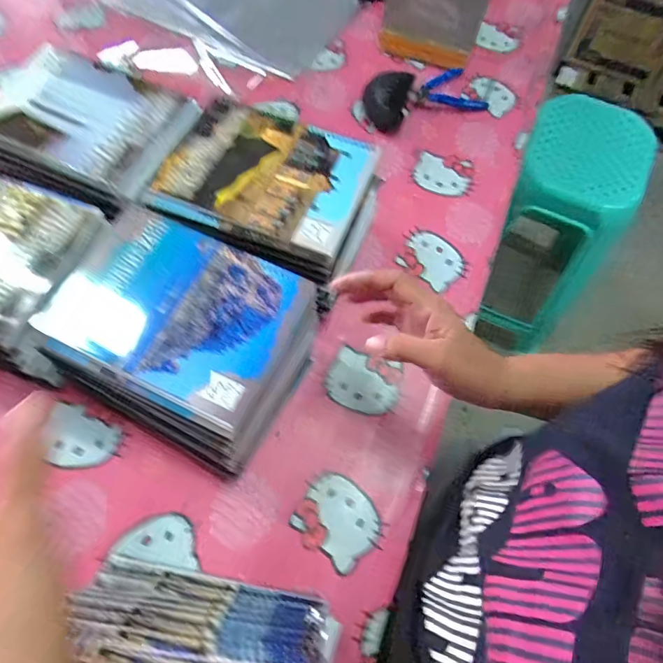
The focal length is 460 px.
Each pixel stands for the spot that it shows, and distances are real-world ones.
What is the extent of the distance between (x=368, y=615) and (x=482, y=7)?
0.857 meters

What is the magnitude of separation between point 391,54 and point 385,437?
607 millimetres

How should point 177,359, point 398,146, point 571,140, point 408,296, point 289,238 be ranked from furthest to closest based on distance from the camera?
point 571,140 → point 398,146 → point 289,238 → point 177,359 → point 408,296

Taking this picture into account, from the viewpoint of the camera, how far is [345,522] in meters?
0.441

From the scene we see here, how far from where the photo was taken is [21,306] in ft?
1.309

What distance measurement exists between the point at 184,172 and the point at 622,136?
1.132 m

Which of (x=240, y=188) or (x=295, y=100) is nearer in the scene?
(x=240, y=188)

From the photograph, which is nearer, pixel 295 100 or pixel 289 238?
pixel 289 238

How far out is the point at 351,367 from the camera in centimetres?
50.8

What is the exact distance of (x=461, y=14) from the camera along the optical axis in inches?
28.49

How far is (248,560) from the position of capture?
0.424m

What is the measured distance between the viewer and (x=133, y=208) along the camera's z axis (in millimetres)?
457

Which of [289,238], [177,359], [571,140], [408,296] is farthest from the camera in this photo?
[571,140]

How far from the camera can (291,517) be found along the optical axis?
441mm

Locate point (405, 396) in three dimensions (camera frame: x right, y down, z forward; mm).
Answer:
(80, 70, 491)

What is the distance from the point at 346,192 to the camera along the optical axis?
46.9 centimetres

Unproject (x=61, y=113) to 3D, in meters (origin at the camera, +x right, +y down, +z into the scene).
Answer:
(-0.292, -0.235, 0.497)

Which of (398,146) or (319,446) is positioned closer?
(319,446)

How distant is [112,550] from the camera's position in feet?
1.387

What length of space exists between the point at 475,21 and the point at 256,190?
1.798 feet

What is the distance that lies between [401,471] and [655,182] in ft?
4.084

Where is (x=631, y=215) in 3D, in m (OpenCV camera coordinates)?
(0.831, -0.320, 1.271)

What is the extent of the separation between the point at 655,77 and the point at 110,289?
208.9cm
